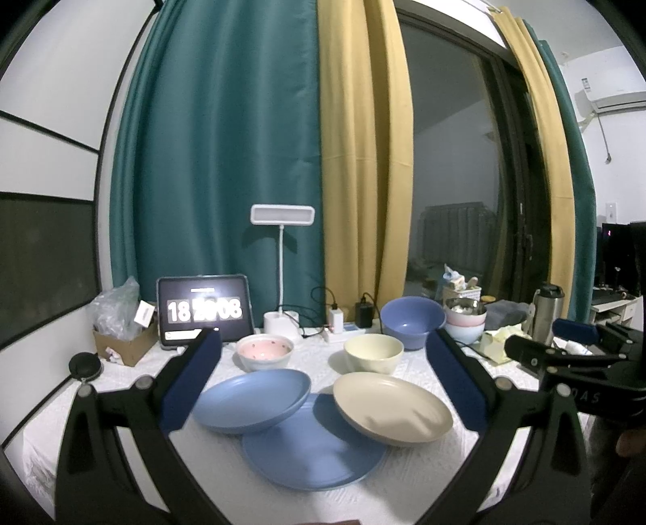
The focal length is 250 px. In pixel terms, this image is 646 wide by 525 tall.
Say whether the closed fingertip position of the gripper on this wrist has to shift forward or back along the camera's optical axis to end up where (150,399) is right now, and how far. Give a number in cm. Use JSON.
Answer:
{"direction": "back", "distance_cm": 7.2}

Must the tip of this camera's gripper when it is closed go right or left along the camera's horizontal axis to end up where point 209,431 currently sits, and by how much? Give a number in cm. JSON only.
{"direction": "left", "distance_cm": 16.7}

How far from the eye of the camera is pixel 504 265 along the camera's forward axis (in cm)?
115.4

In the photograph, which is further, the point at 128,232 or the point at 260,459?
the point at 128,232

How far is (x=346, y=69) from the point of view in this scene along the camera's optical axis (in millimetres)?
529

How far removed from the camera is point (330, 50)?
1.781 ft

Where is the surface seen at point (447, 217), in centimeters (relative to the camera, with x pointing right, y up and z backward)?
(65.1, 22.2, -114.4)

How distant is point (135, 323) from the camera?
417 millimetres

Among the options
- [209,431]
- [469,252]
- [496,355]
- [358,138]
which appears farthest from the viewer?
[469,252]

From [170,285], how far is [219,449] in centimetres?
43.6

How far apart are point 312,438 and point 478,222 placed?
1.379m

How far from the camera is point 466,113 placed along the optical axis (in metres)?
1.068

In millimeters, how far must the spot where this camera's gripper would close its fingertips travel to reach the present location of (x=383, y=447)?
246

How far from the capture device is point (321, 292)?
742mm

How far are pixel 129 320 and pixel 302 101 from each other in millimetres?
734

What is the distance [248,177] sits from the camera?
61.2 centimetres

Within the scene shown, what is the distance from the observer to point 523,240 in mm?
953

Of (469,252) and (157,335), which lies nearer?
(157,335)

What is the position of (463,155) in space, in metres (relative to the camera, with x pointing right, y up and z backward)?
(0.784, 0.583, -1.112)

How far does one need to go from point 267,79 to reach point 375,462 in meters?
0.865

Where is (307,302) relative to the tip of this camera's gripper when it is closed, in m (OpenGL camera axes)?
(-0.043, -0.090, -0.607)

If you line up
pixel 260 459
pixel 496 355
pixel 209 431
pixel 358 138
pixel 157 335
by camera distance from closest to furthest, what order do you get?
pixel 260 459, pixel 209 431, pixel 496 355, pixel 157 335, pixel 358 138

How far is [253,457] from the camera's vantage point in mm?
231

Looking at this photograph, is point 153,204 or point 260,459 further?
point 153,204

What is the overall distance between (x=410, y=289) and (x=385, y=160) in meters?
0.570

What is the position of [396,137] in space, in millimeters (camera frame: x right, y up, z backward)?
(206, 339, -601)

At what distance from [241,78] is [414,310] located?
83.2 cm
